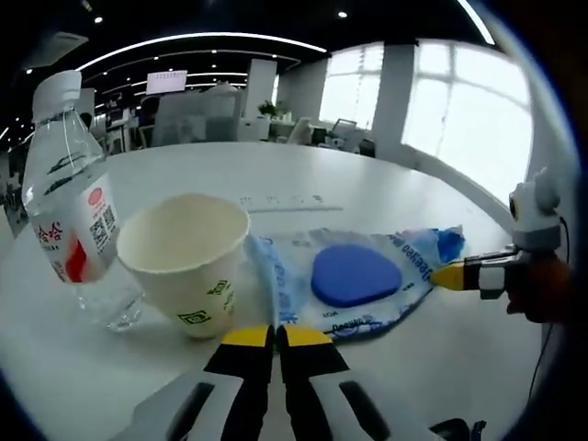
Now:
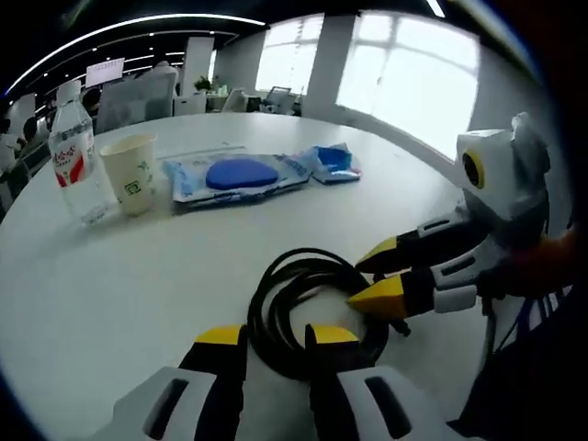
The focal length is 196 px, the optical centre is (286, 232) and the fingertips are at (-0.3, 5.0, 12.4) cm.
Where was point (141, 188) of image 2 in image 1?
[212, 317]
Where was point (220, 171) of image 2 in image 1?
[333, 270]
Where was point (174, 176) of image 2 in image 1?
[268, 277]
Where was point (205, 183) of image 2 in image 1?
[310, 288]
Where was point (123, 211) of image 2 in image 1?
[178, 326]
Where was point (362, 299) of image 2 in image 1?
out of view
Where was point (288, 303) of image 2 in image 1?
out of view
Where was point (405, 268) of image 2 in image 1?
out of view
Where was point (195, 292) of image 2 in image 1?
out of view
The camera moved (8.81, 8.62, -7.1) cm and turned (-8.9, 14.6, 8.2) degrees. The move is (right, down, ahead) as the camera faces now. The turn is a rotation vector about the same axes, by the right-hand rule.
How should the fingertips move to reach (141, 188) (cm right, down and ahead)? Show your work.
Same point in image 1: (212, 317)
Lens distortion: too large to triangulate
Depth ≈ 16.8 cm
Right of the camera ≈ -15.9 cm
Down from the camera ≈ -4.8 cm
From the fingertips = (right, down, depth) - fingertips = (-15.9, -4.8, 16.8) - (-0.3, 5.0, 12.4) = (-15.6, -9.8, 4.4) cm
Between the fingers? no
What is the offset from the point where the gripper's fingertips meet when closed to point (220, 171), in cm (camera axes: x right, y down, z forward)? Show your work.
Same point in image 1: (333, 270)
Lens distortion: too large to triangulate
Depth ≈ 24.3 cm
Right of the camera ≈ -9.0 cm
Down from the camera ≈ -8.2 cm
From the fingertips = (right, down, depth) - fingertips = (-9.0, -8.2, 24.3) - (-0.3, 5.0, 12.4) = (-8.7, -13.2, 11.9) cm
Between the fingers? no
